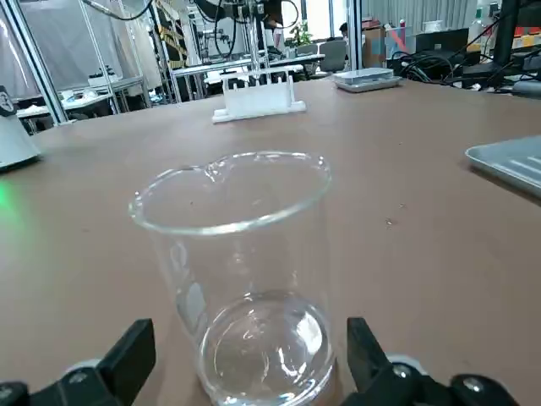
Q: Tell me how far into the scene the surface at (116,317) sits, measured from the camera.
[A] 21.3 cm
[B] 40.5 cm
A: A
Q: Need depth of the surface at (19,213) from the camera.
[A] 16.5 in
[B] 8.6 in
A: A
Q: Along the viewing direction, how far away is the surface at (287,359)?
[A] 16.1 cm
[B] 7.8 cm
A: A
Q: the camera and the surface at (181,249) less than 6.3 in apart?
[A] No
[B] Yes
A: A
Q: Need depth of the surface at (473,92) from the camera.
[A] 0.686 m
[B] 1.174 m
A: A
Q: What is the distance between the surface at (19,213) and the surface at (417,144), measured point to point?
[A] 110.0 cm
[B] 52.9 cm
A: B
